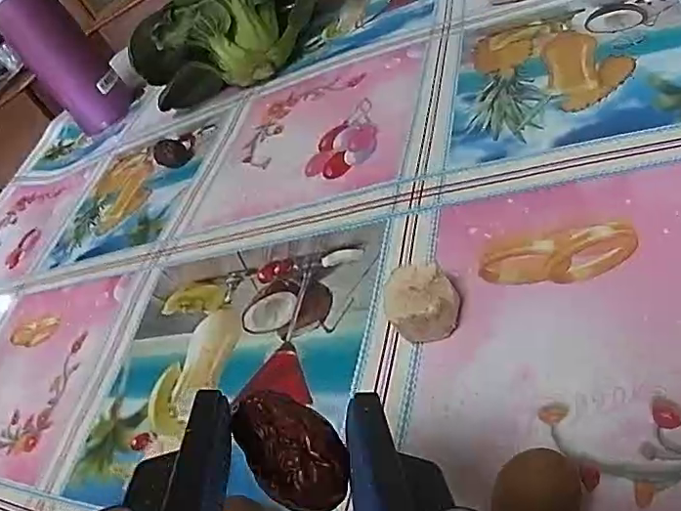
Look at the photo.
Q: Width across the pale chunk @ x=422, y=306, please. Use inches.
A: Maybe 1.0 inches.
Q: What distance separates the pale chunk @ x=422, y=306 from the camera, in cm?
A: About 17.9 centimetres.
